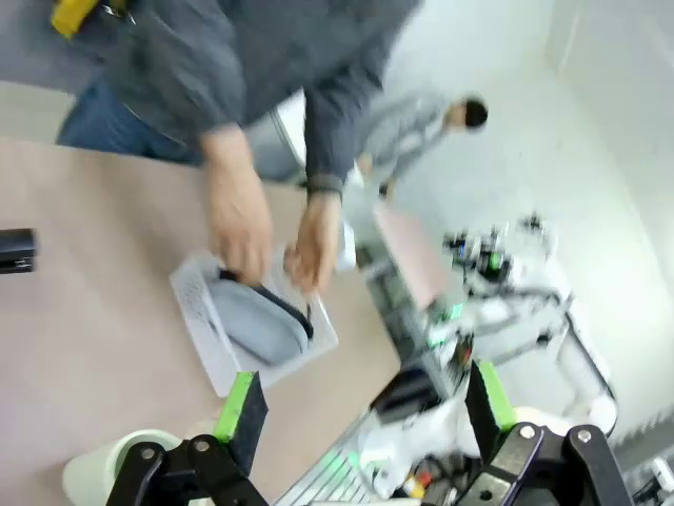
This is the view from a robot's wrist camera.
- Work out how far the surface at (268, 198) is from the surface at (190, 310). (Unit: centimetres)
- About 42.7 centimetres
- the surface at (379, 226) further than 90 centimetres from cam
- Yes
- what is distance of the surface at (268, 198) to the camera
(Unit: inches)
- About 35.0 inches
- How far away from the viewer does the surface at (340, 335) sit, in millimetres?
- About 901 millimetres
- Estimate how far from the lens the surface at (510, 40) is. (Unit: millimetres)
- About 2482 millimetres
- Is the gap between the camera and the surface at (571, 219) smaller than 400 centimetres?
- Yes
